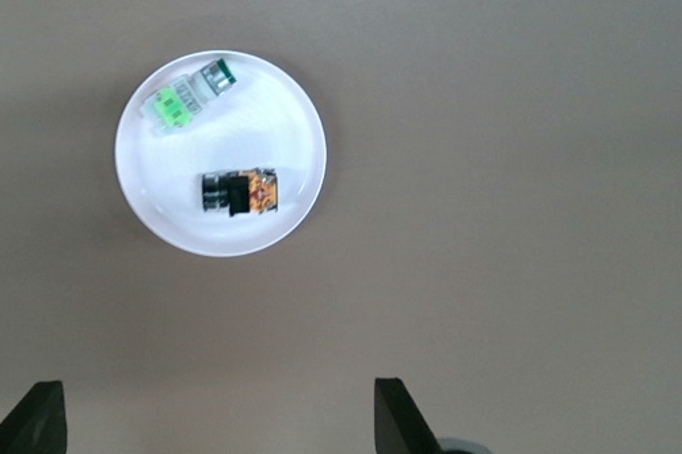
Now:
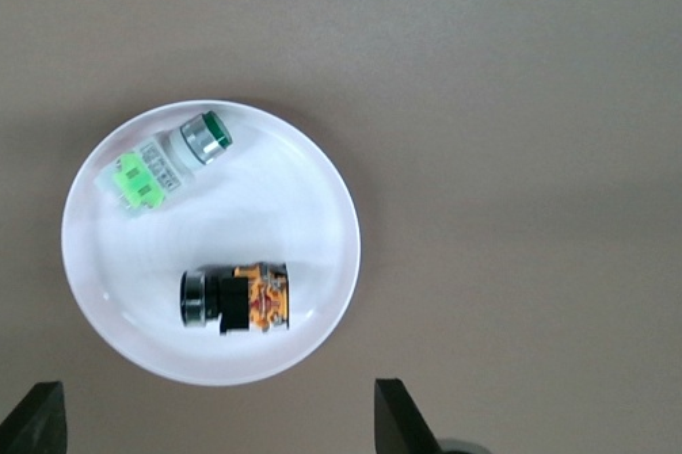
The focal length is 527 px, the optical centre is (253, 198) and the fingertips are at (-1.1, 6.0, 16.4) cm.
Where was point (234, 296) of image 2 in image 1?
[239, 189]
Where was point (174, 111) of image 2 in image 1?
[194, 59]
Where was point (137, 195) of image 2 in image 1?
[171, 118]
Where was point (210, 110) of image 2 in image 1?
[221, 57]
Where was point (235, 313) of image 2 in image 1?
[239, 201]
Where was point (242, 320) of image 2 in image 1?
[244, 206]
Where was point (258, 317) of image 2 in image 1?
[256, 204]
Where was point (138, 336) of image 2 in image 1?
[168, 222]
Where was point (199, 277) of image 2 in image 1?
[214, 177]
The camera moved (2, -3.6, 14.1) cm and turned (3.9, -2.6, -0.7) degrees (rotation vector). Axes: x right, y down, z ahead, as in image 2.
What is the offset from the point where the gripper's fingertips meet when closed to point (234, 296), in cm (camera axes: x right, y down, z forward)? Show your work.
Same point in image 1: (239, 189)
Lens distortion: small
With the camera's turn undone = (239, 189) rotated by (-3.9, 2.6, 0.7) degrees = (263, 225)
Disparity in y = 225 - 296 = -71 px
Pixels from centre = 225 - 198 = 27 px
Depth = (focal length * move down - pixels from centre * move ahead) / disparity = (527 * (-3.6) - 27 * 14.1) / (-71) = (-1897.2 - 380.7) / (-71) = -2277.9 / (-71) = 32.1 cm
Right of the camera = (x - centre x) * depth / focal length = (234 - 253) * 32.1 / 527 = -1.2 cm
Down from the camera = (y - centre y) * depth / focal length = (296 - 198) * 32.1 / 527 = 6.0 cm
From the fingertips = (right, down, depth) - fingertips = (-1.2, 6.0, 32.1) - (-1.1, 6.0, 16.4) = (-0.1, 0.0, 15.7) cm
Is that point where the fingertips would close? no
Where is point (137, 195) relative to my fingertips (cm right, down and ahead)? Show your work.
Same point in image 1: (171, 118)
Lens distortion: small
With the camera's turn undone = (171, 118) rotated by (-3.9, 2.6, 0.7) degrees = (197, 154)
Disparity in x = 197 - 137 = 60 px
Pixels from centre = 197 - 253 = -56 px
Depth = (focal length * move right - pixels from centre * move ahead) / disparity = (527 * 2 - (-56) * 14.1) / 60 = (1054 - (-789.6)) / 60 = 1843.6 / 60 = 30.7 cm
Right of the camera = (x - centre x) * depth / focal length = (137 - 253) * 30.7 / 527 = -6.8 cm
Down from the camera = (y - centre y) * depth / focal length = (195 - 198) * 30.7 / 527 = -0.2 cm
From the fingertips = (right, down, depth) - fingertips = (-6.8, -0.2, 30.7) - (-1.1, 6.0, 16.4) = (-5.7, -6.2, 14.3) cm
Is that point where the fingertips would close? no
